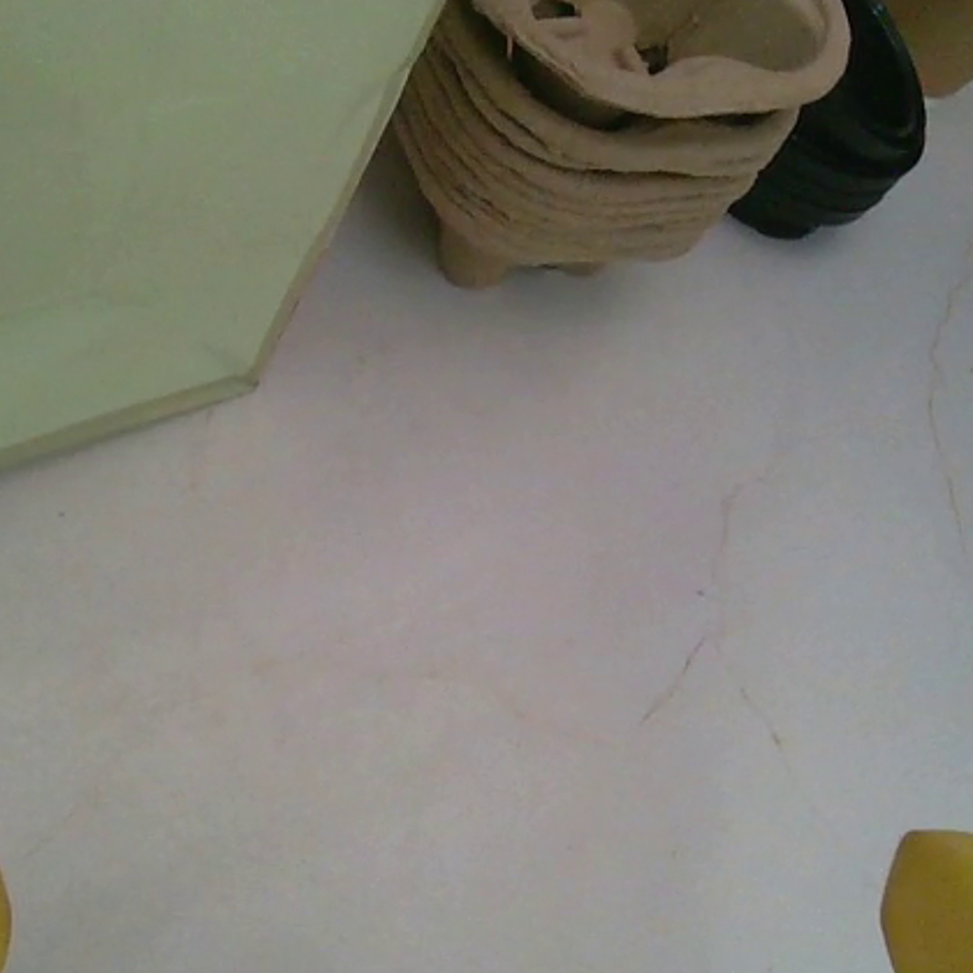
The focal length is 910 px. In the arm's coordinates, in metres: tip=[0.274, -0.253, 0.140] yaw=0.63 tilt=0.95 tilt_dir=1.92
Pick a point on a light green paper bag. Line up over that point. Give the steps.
Light green paper bag: pixel (5, 225)
Spot straight below the gripper: (239, 938)
Error right in the image ~ -0.065 m
Error up in the image ~ 0.116 m
Image right, in the arm's axes = (cos(yaw), sin(yaw)) = (cos(0.63), sin(0.63)) = (0.808, 0.589)
Image up, in the arm's axes = (-sin(yaw), cos(yaw)) = (-0.589, 0.808)
Move = error right * image right + error up * image up = -0.065 * (0.808, 0.589) + 0.116 * (-0.589, 0.808) = (-0.121, 0.055) m
New position = tip + move = (0.274, -0.253) + (-0.121, 0.055) = (0.153, -0.198) m
Distance to move = sqrt((-0.121)**2 + 0.055**2) = 0.133 m
Lined up to begin with (within 0.02 m)? 0.133 >= 0.02, so no
